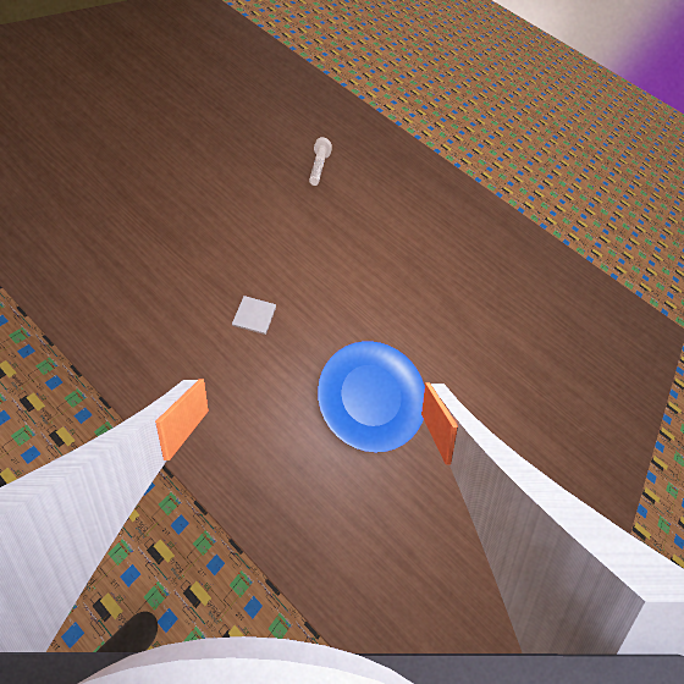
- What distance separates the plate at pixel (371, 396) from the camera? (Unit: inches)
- 17.8 inches
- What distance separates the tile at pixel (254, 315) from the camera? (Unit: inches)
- 18.4 inches
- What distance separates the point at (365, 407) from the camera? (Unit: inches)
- 17.4 inches
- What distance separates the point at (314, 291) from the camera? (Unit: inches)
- 20.2 inches
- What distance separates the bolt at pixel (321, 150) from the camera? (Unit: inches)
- 24.3 inches
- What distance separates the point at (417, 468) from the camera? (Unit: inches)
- 16.7 inches
